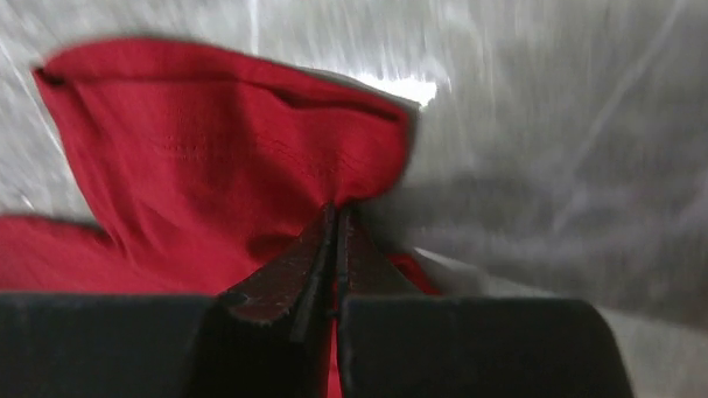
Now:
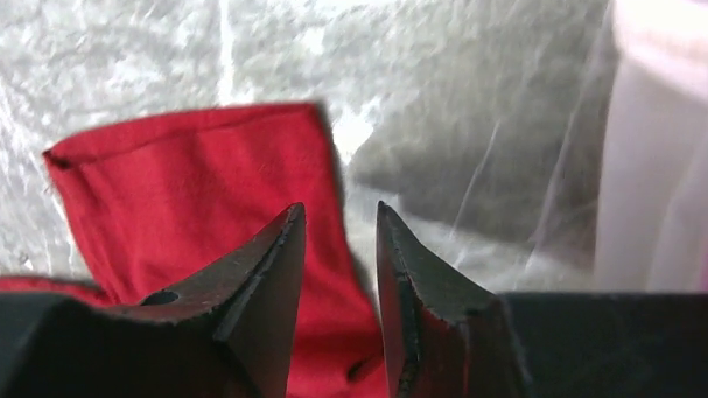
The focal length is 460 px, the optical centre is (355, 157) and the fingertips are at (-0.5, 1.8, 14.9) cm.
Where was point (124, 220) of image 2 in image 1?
[130, 155]
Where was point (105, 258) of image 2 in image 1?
[108, 198]
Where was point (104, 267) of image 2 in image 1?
[107, 208]
